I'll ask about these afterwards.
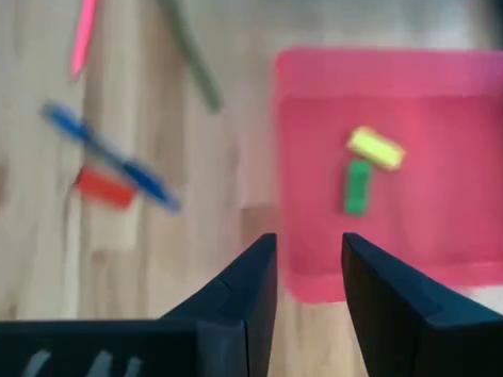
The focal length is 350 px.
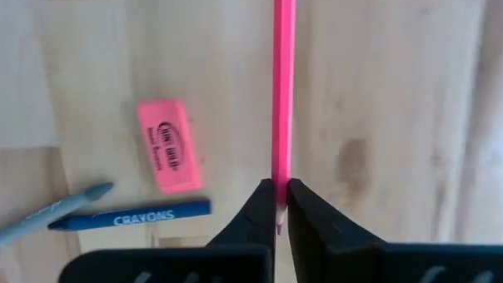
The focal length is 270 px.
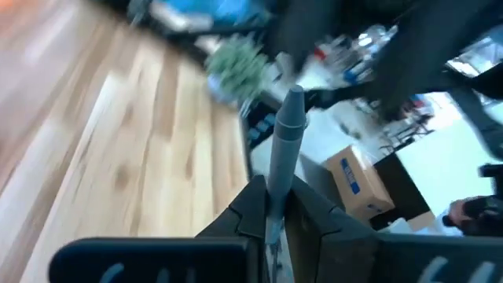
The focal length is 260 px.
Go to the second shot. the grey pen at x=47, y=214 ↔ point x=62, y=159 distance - 3.0 centimeters.
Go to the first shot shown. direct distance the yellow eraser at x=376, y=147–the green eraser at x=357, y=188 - 4.2 centimeters.
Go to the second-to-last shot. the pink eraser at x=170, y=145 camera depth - 14.0 centimeters.
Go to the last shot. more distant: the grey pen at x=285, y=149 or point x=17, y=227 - Point x=17, y=227.
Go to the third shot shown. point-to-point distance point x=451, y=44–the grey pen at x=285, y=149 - 8.1 centimeters.
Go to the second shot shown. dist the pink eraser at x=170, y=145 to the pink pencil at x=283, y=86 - 7.2 centimeters.
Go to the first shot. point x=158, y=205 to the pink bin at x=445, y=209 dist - 26.4 centimeters.
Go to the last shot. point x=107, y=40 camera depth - 49.6 centimeters.
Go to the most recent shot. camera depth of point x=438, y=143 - 314.9 centimeters.
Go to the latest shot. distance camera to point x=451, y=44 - 9.9 centimeters.
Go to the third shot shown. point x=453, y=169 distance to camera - 291.7 centimeters.
